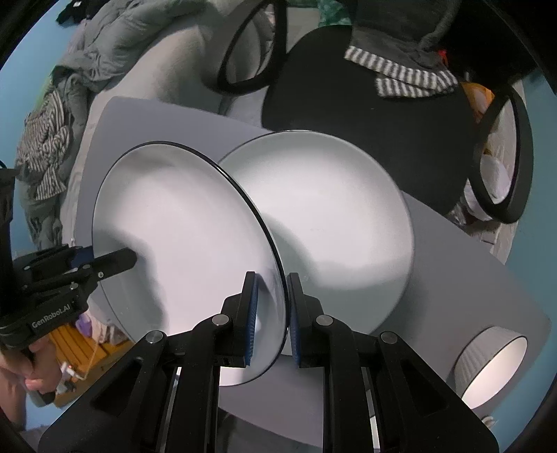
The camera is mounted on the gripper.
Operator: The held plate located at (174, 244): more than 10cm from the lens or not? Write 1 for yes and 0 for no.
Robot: 1
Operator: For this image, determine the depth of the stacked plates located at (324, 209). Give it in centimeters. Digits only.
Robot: 15.2
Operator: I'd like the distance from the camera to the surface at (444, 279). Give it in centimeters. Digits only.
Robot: 14.3
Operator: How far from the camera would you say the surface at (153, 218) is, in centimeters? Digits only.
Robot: 13.9
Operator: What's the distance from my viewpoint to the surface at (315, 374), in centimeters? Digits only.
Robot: 18.5
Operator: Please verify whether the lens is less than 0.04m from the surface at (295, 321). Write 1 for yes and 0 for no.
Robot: 0
